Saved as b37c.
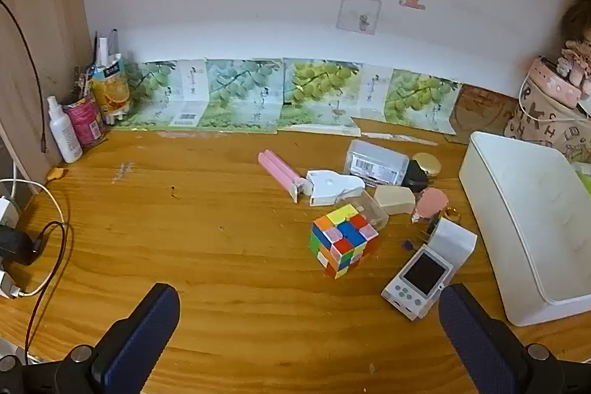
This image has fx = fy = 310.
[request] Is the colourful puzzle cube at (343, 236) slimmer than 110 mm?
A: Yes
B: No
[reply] A: Yes
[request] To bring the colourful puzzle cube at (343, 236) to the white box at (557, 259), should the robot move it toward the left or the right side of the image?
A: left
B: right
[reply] B: right
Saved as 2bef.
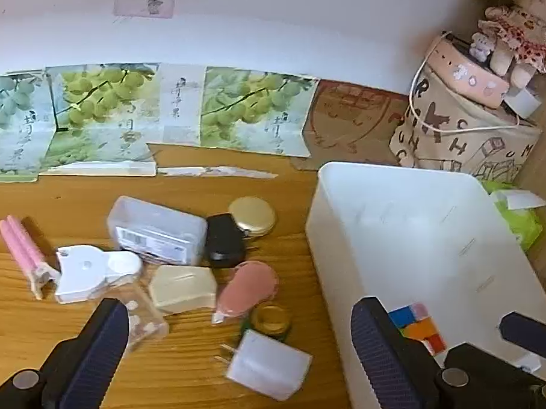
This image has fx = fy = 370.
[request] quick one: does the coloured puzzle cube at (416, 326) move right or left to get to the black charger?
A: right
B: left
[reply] B: left
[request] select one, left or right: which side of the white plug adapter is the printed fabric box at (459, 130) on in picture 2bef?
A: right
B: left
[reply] A: right
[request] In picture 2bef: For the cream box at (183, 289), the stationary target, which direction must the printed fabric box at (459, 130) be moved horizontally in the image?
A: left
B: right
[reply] A: left
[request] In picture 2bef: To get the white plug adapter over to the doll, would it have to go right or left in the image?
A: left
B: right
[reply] B: right
